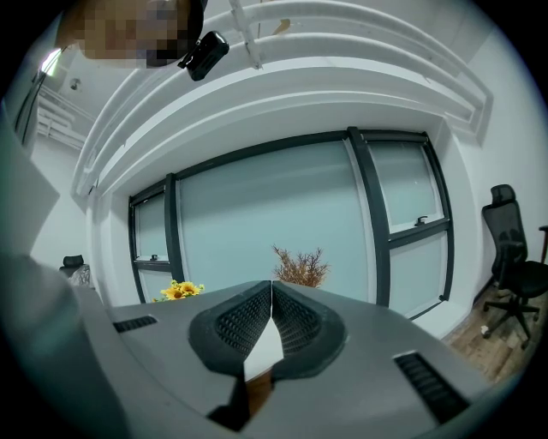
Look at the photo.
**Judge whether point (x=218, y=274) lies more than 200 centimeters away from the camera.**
no

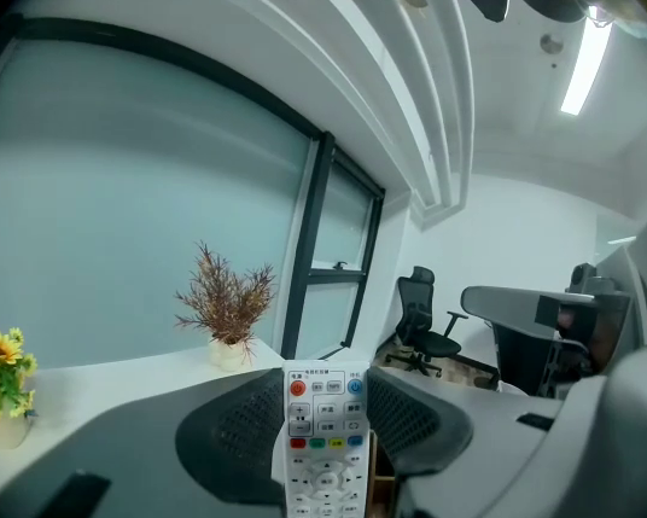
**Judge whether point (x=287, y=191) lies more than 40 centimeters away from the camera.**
yes

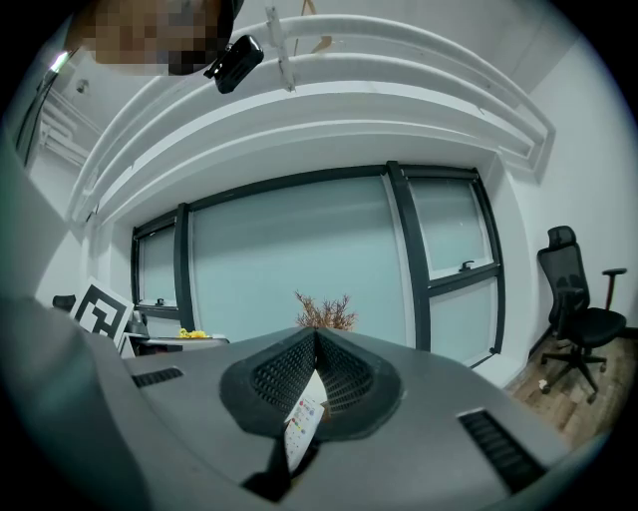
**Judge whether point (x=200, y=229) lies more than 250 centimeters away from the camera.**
no

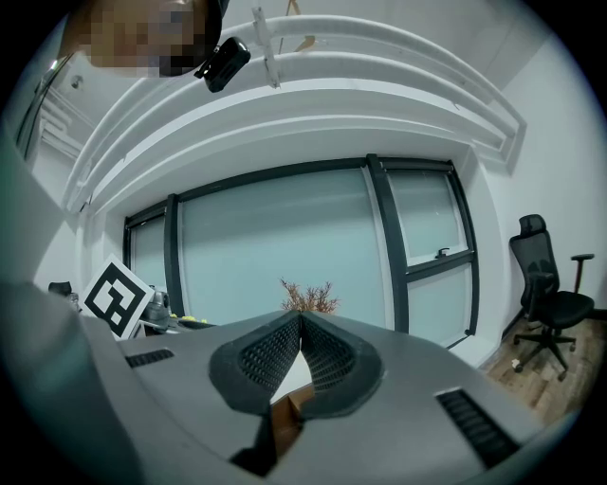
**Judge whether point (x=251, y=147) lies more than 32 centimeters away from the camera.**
yes

